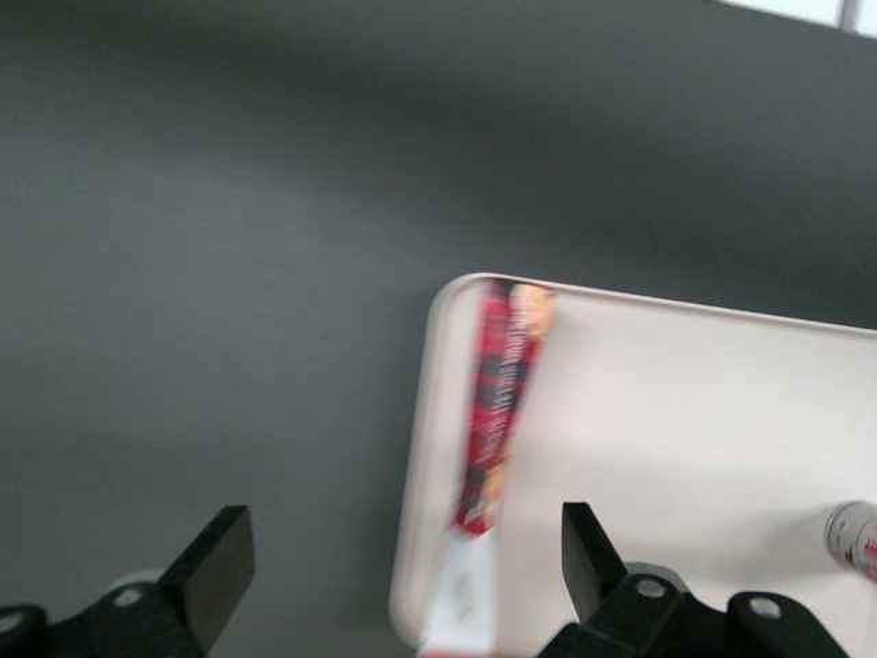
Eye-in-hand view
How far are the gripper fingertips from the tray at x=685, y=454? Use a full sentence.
The tray at x=685, y=454 sits 290 mm from the gripper's fingertips.
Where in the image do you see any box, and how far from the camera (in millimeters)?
x=500, y=398, 327 mm
